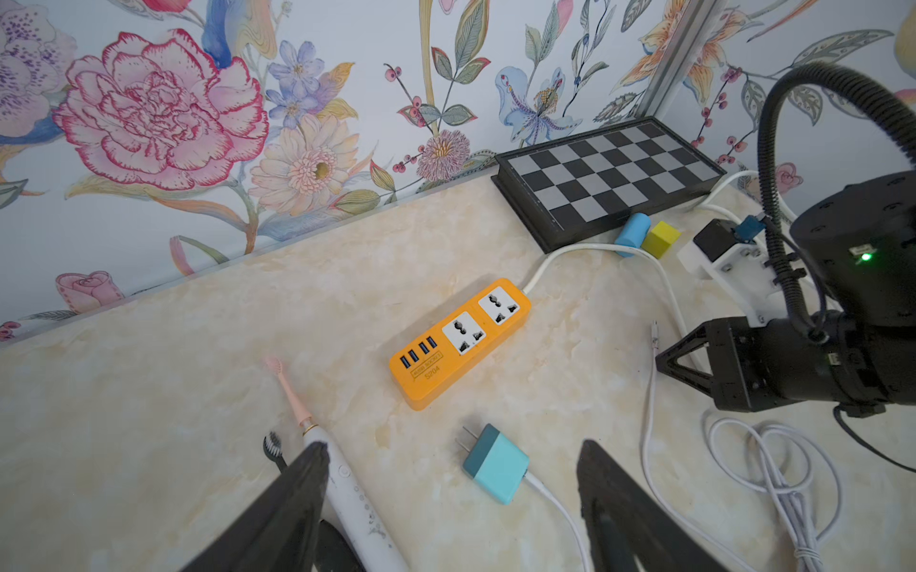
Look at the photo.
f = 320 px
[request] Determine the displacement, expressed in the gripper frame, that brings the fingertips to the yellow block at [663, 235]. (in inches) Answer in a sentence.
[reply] It's 10.7 in right, 2.1 in down and 13.1 in forward in the gripper's frame.
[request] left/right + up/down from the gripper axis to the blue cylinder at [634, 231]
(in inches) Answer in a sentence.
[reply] Go 9.3 in right and 2.0 in down.
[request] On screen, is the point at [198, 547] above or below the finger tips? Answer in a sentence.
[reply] In the image, the point at [198, 547] is below the finger tips.
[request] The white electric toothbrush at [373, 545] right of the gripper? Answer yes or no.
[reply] no
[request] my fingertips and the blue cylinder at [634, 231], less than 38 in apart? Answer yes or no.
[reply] yes
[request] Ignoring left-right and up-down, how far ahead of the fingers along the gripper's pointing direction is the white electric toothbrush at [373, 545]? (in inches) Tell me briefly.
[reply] 2.6 in from the fingertips.
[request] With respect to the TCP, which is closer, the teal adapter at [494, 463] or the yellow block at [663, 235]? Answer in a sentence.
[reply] The teal adapter is nearer.
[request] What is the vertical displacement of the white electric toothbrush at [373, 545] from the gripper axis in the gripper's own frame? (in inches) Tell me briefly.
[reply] Roughly 7.1 in down.
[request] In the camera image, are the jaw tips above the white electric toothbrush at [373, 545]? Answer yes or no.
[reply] Yes.
